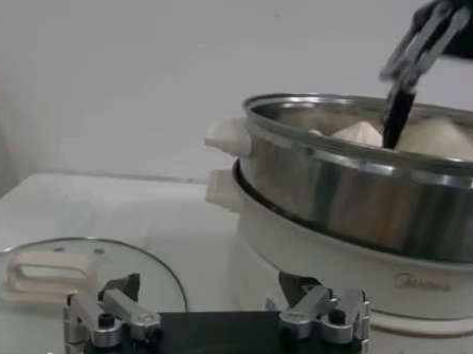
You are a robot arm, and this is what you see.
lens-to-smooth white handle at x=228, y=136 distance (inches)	13.0
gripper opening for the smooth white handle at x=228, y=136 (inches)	1.7
